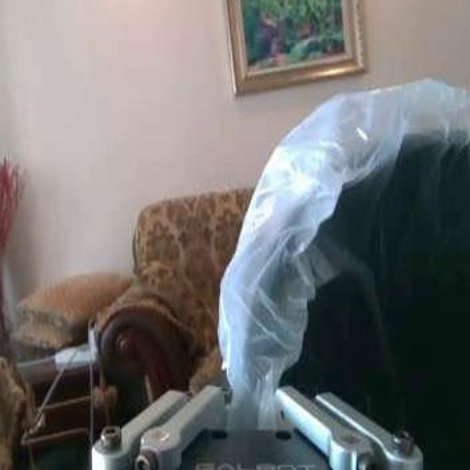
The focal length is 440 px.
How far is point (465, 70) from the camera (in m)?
2.714
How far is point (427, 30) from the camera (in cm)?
269.3
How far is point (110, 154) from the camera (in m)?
2.577
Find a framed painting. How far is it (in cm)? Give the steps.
Location: (295, 32)
Edge pixels: (228, 17), (357, 4)
Apparent size = √((357 - 228)² + (17 - 4)²) = 130 px
True size ≈ 79.0 cm
Distance from the camera = focal length × true size / apparent size = 440 × 79.0 / 130 = 267.4 cm
